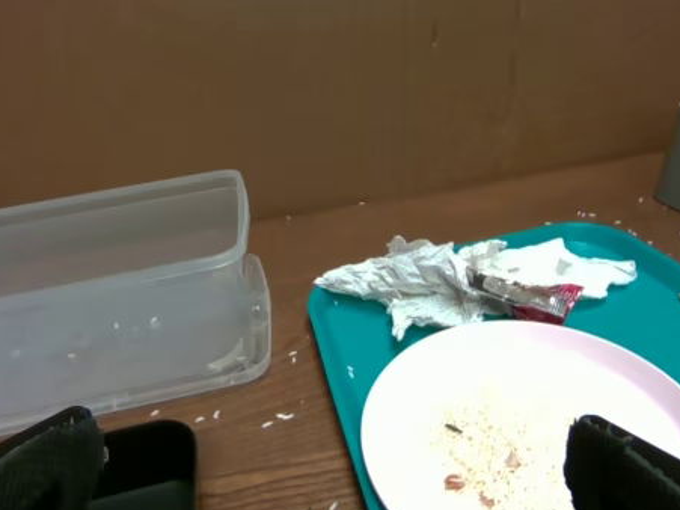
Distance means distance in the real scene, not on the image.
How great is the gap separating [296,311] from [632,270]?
287mm

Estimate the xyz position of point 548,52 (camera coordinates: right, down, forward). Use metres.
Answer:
(0.247, -0.241, 0.584)

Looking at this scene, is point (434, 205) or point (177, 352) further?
point (434, 205)

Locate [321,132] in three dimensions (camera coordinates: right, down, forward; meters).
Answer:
(-0.021, -0.144, 0.578)

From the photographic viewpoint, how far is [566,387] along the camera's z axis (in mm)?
305

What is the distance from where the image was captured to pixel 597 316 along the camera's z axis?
0.38 m

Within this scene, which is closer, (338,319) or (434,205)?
(338,319)

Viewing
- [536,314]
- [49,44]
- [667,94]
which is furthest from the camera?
[667,94]

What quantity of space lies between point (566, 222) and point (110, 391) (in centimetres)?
46.2

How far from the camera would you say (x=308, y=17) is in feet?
1.70

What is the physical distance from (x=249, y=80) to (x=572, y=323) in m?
0.40

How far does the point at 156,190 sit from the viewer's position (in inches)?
17.20

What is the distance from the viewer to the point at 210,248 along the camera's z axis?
46.8 cm

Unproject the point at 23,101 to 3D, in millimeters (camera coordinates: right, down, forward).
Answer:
(-331, -160, 506)

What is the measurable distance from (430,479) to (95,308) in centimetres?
22.7

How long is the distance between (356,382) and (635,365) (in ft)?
0.58

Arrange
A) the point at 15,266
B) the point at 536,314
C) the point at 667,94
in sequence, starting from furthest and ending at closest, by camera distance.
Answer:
the point at 667,94
the point at 15,266
the point at 536,314

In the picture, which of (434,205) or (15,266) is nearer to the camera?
(15,266)

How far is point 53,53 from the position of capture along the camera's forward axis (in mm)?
491

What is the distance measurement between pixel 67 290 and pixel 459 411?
0.25 m

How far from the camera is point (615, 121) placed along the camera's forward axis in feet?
2.11

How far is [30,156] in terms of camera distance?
53.2 centimetres

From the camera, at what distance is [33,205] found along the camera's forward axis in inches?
17.30
